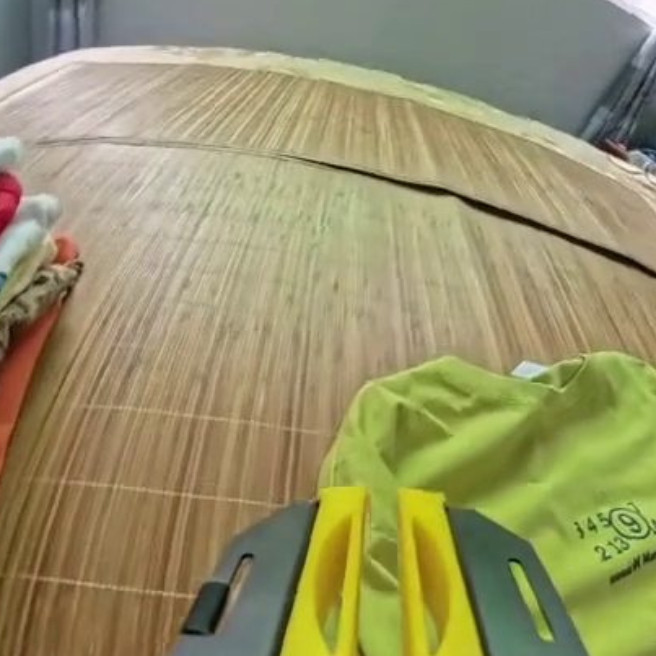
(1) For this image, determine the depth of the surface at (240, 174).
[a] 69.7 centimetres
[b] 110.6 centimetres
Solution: [a]
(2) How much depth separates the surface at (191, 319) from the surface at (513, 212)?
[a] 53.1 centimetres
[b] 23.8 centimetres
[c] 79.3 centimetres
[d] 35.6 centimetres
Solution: [d]
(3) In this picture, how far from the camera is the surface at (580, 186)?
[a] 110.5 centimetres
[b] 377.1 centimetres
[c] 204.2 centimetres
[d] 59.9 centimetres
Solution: [a]
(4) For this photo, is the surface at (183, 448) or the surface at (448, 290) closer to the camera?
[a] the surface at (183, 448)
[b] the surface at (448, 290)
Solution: [a]
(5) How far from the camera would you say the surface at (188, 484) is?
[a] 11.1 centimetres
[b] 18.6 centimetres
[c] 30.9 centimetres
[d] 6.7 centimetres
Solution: [c]
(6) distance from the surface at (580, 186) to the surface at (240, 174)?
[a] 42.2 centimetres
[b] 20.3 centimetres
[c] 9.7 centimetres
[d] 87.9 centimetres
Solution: [d]
